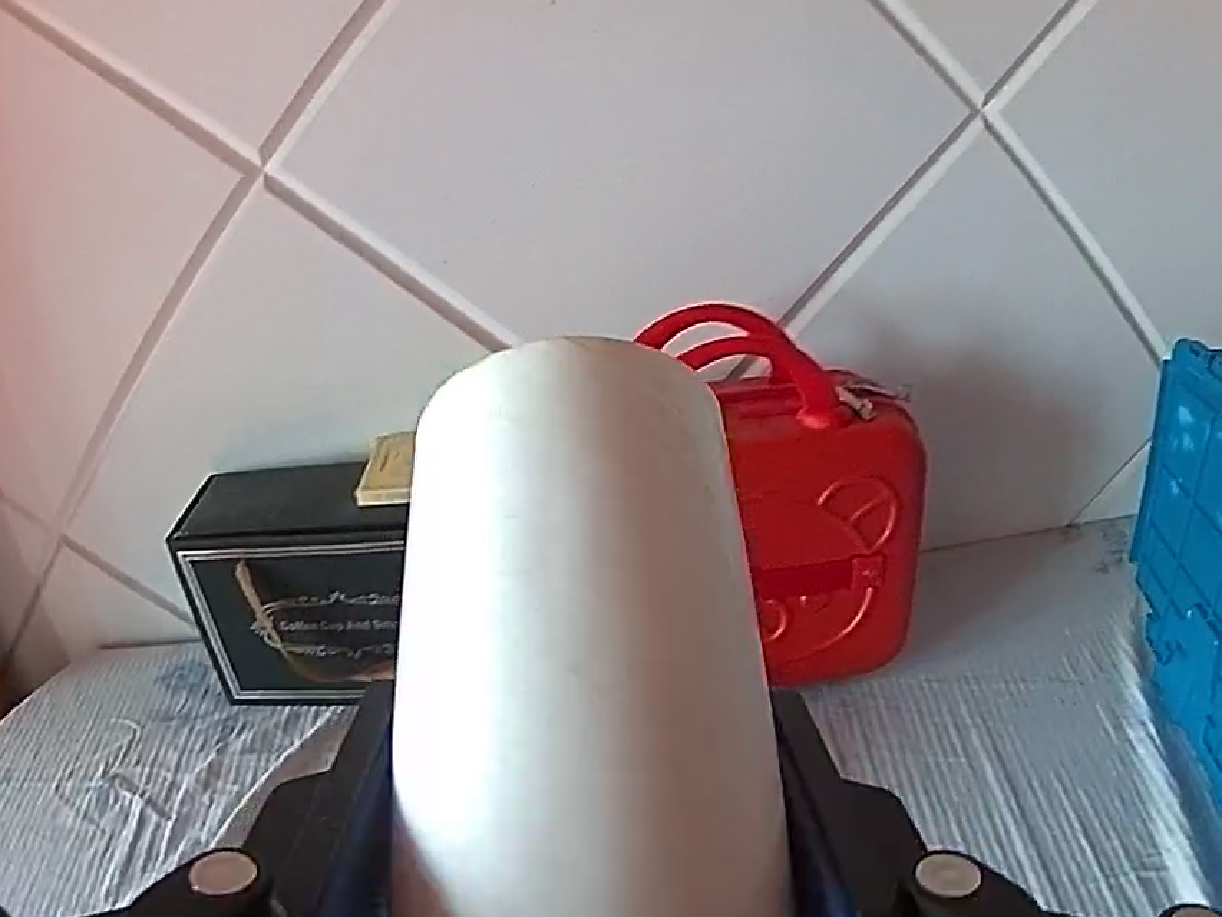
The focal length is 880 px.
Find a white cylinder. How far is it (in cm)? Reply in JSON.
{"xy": [584, 745], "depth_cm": 8.1}
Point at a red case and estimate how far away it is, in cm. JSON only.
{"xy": [846, 546], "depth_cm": 62.2}
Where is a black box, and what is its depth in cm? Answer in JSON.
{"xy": [274, 602], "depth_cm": 68.4}
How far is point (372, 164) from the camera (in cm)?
65.7
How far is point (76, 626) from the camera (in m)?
0.849
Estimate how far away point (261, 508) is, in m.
0.691
